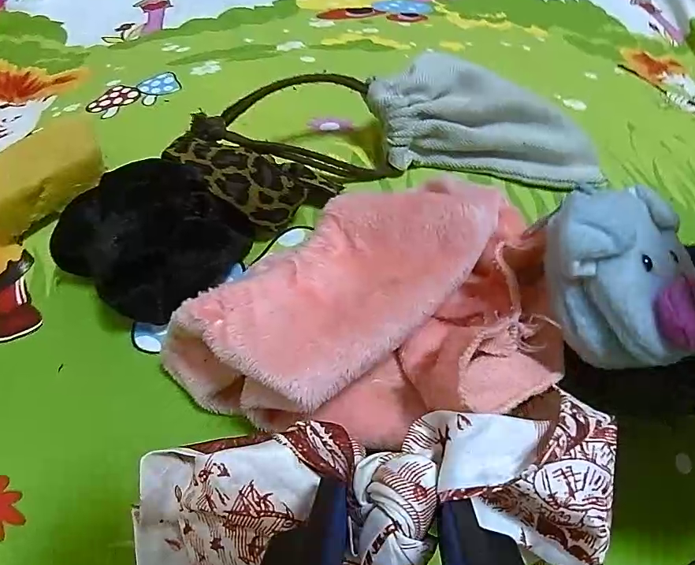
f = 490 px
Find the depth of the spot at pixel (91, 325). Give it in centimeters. approximately 17.6 cm
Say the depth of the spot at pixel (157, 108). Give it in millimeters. approximately 269 mm
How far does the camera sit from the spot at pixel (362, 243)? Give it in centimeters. approximately 14.5 cm
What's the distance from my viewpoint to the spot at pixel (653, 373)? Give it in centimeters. approximately 12.9 cm
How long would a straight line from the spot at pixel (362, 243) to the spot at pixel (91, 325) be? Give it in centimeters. approximately 11.5 cm
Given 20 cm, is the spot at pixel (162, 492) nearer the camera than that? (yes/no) yes
